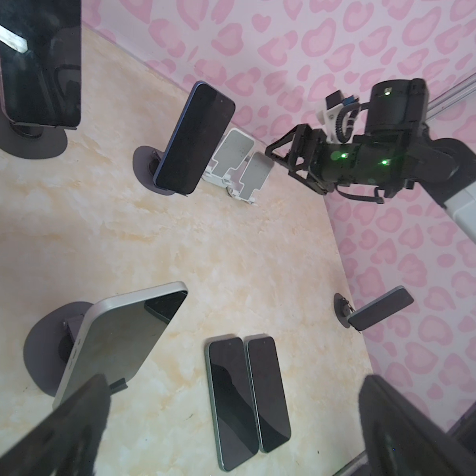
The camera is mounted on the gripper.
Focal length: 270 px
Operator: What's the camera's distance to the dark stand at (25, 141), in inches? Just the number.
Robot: 12.5
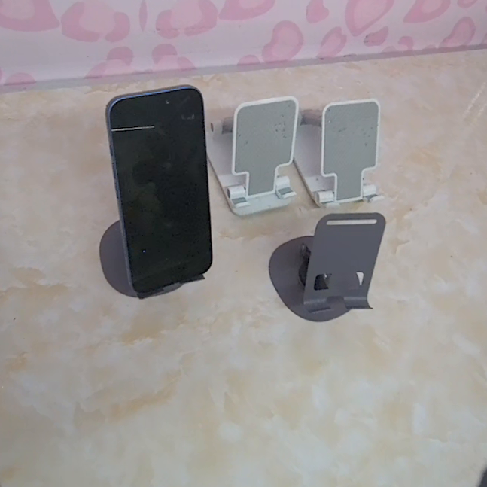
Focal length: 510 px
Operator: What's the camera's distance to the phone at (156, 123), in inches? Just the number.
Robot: 13.9
